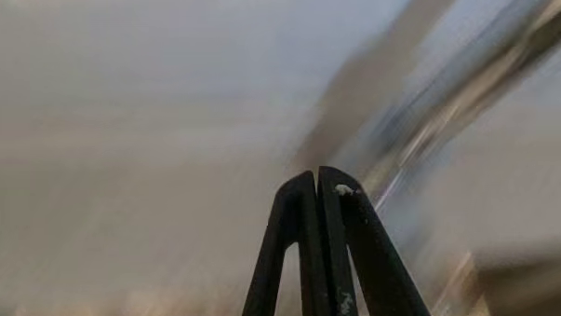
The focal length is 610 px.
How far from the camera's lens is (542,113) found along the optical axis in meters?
0.476

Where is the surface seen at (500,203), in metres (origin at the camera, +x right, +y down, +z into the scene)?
(0.160, 0.034, 0.437)

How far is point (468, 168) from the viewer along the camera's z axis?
0.438 meters

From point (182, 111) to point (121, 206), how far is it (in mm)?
69

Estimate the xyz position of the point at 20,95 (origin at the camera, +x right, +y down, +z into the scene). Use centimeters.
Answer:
(-14.1, -3.4, 33.2)

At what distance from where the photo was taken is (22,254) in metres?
0.330

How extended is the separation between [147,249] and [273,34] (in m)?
0.142

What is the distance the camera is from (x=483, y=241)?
1.404ft

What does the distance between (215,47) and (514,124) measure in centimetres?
25.4

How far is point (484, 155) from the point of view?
1.462 ft

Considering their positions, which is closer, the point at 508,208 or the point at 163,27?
the point at 163,27

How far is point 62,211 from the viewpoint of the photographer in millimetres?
343

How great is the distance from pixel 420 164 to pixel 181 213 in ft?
0.569

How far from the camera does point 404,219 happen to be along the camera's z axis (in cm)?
41.3

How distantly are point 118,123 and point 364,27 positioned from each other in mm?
156

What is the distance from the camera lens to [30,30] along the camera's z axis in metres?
0.290

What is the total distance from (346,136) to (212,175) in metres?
0.099

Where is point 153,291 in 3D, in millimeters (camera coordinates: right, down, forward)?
(-73, 77, 343)

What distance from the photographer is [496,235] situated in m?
0.429
